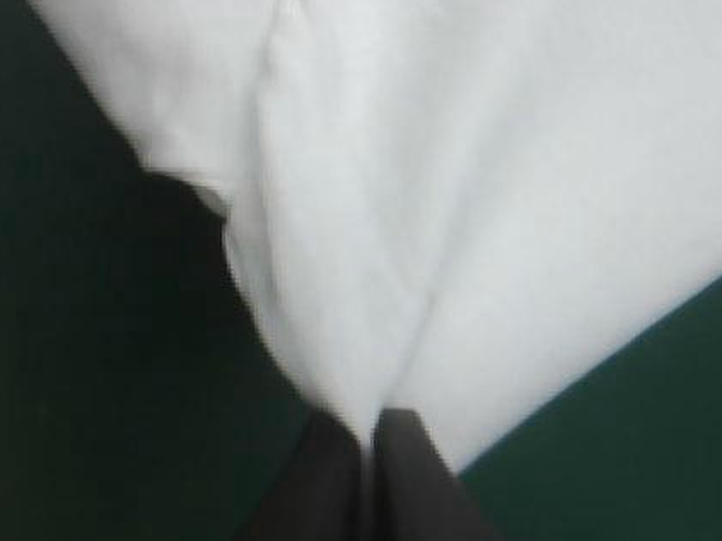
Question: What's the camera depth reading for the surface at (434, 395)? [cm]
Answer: 19.0

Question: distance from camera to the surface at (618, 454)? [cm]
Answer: 22.5

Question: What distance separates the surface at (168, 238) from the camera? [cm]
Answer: 19.0

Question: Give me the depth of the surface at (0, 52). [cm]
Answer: 17.7

